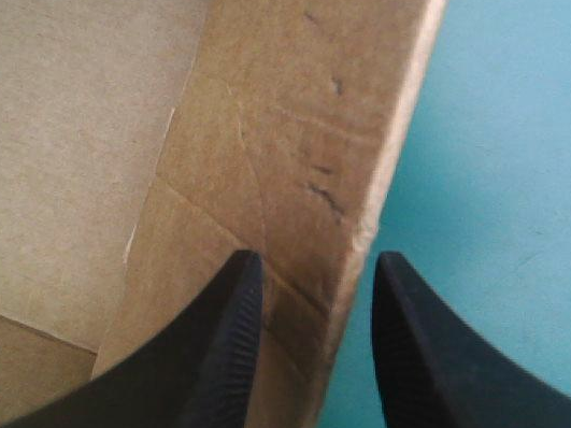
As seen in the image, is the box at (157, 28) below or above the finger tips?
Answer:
Above
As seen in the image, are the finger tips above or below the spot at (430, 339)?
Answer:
Above
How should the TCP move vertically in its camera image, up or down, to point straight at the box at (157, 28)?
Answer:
Up
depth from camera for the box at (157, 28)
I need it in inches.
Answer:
Around 9 in
